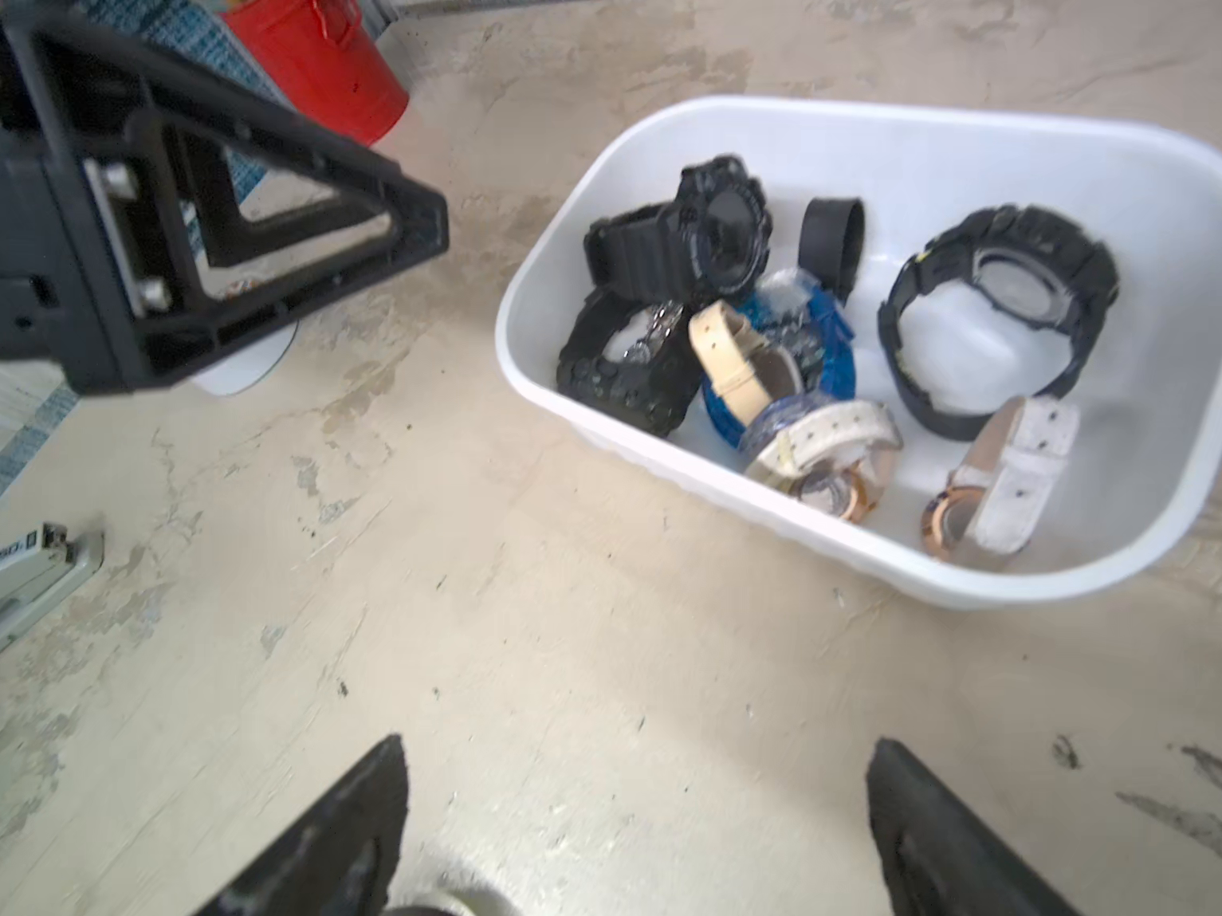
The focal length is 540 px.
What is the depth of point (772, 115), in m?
0.244
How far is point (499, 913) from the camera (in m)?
0.205
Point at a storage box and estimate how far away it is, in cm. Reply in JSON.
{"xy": [1181, 214], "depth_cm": 17.5}
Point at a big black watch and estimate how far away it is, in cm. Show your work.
Location: (686, 250)
Edge pixels: (615, 292), (765, 202)
Size in pixels = sqrt((765 - 615)^2 + (292 - 202)^2) = 175 px
True size ≈ 7.1 cm
Depth = focal length * true size / size in pixels = 540 * 7.1 / 175 = 21.9 cm
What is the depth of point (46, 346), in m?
0.118
